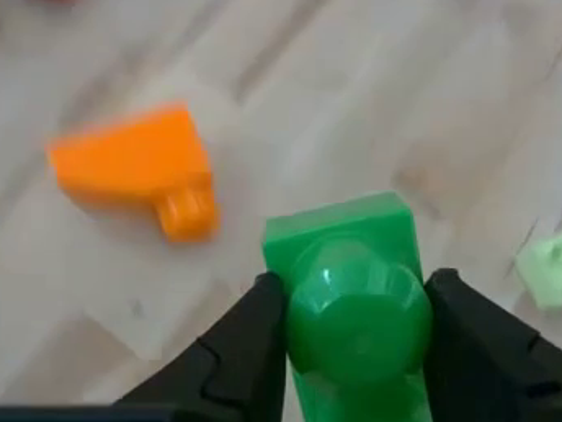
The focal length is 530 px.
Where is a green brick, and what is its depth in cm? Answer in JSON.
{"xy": [345, 295], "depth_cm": 8.6}
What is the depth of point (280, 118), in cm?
27.9
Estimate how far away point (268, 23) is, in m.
0.29
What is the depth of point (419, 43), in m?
0.31
